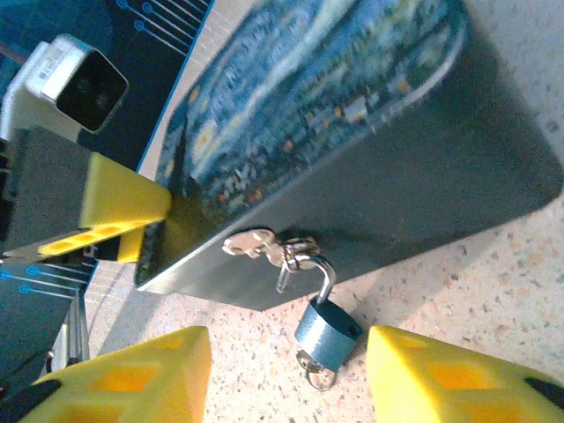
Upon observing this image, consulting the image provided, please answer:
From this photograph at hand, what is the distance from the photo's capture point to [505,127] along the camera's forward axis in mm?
83

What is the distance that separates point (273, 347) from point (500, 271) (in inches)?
4.72

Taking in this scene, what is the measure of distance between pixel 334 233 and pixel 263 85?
2.43 inches

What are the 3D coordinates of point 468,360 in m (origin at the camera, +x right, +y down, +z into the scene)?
(0.038, 0.030, 0.070)

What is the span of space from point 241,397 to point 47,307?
2.129ft

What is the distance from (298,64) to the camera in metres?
0.114

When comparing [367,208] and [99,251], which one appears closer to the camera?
[367,208]

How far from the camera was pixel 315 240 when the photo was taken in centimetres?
12.4

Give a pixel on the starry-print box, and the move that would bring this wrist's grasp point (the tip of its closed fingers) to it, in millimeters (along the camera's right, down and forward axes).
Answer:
(397, 176), offset (29, -45, 0)

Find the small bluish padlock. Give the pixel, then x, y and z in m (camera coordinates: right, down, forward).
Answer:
(328, 330), at (0.018, 0.046, 0.136)

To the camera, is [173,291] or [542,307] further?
[173,291]

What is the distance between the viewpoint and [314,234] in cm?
12.1

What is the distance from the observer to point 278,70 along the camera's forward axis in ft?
0.408

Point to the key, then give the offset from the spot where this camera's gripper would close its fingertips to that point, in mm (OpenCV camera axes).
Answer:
(317,374), offset (15, 40, 67)

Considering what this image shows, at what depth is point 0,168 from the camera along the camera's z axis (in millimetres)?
170

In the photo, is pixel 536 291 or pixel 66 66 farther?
pixel 66 66

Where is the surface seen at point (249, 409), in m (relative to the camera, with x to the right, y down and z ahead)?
(-0.018, 0.106, 0.187)

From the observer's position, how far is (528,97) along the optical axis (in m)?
0.128

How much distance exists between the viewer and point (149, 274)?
0.521ft

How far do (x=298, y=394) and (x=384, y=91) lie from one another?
14.4 centimetres

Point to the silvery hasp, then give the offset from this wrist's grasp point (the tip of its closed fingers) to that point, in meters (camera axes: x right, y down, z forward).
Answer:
[264, 246], offset (-0.008, -0.024, 0.029)
